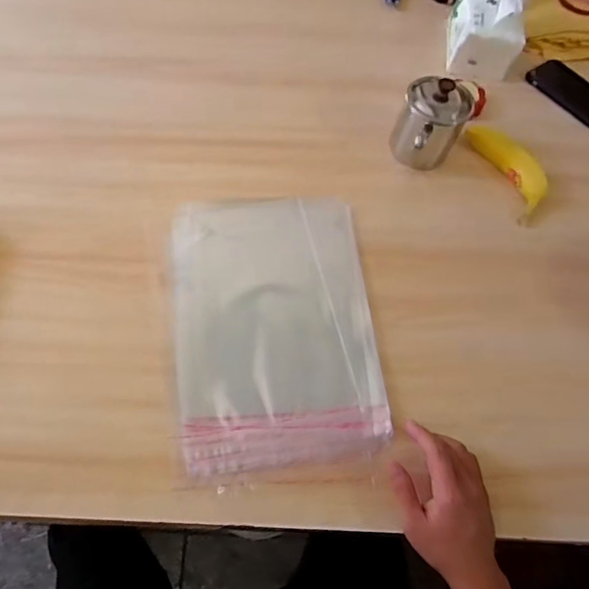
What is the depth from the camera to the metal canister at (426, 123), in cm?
66.5
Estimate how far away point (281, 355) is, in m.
0.579
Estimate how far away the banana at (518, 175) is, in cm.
69.9
